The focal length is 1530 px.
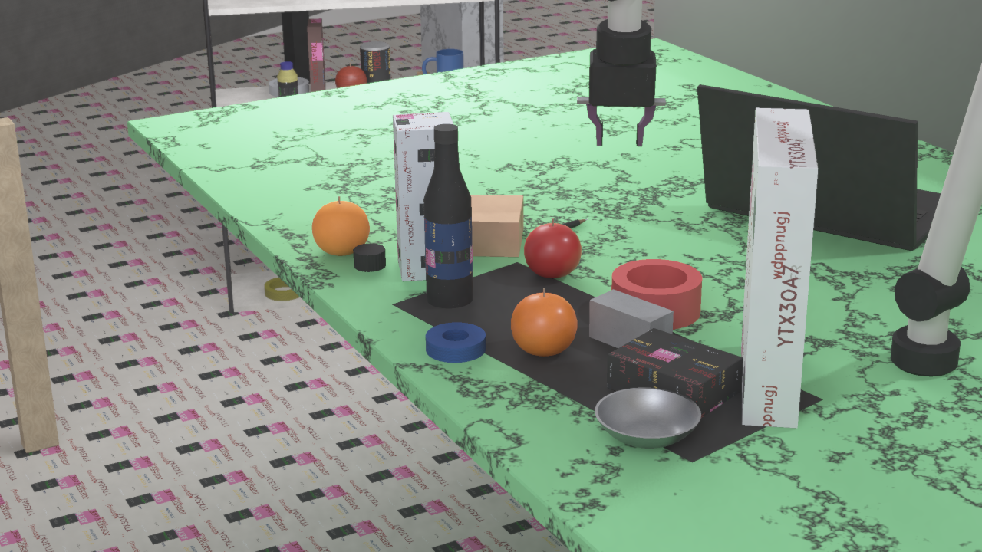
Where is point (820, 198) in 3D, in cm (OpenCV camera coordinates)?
(46.1, -10.9, 214.0)

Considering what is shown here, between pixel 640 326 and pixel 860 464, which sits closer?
pixel 860 464

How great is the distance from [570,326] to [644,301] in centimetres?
10.9

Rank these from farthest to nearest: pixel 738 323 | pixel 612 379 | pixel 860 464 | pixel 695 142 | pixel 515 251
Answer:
1. pixel 695 142
2. pixel 515 251
3. pixel 738 323
4. pixel 612 379
5. pixel 860 464

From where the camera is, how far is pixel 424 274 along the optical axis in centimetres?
202.6

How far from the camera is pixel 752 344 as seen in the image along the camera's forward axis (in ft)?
5.31

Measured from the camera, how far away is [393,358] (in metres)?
1.82

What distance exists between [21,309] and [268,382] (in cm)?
62.6

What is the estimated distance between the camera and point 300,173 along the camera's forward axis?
2.42 m

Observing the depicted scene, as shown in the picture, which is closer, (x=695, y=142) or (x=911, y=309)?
(x=911, y=309)

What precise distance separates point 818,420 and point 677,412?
0.16m

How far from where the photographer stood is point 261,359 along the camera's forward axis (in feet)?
11.84

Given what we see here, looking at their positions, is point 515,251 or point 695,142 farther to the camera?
point 695,142

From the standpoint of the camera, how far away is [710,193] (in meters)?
2.25

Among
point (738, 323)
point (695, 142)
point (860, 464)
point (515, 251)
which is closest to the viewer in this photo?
point (860, 464)

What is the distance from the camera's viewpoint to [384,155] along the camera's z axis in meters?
2.50

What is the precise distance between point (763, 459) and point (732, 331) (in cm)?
30.9

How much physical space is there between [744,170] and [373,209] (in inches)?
21.51

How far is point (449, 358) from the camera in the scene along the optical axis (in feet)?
5.91

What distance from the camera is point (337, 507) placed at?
3009 millimetres

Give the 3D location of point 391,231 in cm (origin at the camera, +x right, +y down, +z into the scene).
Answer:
(-14.2, -6.4, 219.3)

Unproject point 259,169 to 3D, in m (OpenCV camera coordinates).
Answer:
(-0.369, -0.169, 2.441)

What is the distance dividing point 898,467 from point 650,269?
1.568 ft
